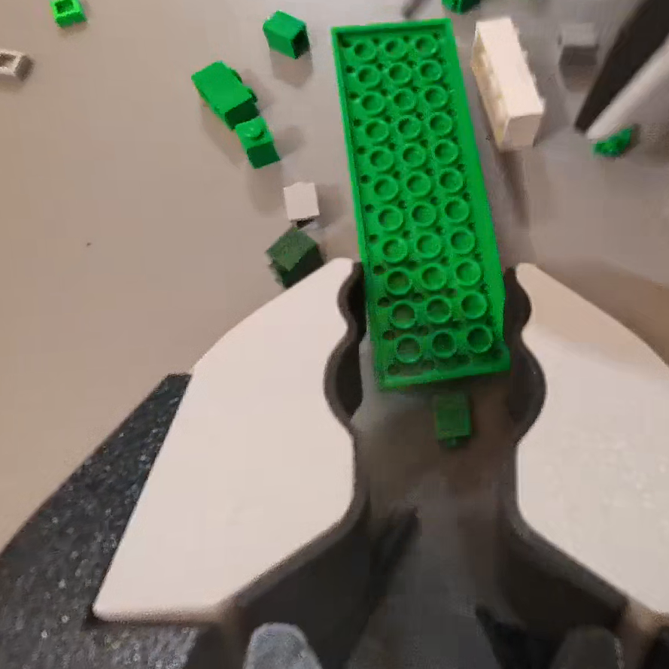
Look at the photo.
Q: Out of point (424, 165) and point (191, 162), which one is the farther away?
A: point (191, 162)
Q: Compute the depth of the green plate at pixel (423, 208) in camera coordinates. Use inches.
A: 5.6
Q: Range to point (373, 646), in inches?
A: 5.2
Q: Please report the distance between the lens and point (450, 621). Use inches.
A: 5.2
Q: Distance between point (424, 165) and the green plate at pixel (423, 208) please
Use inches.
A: 0.5
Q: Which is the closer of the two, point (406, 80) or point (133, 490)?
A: point (133, 490)
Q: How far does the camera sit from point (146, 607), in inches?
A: 2.7
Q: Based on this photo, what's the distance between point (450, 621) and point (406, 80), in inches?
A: 5.1
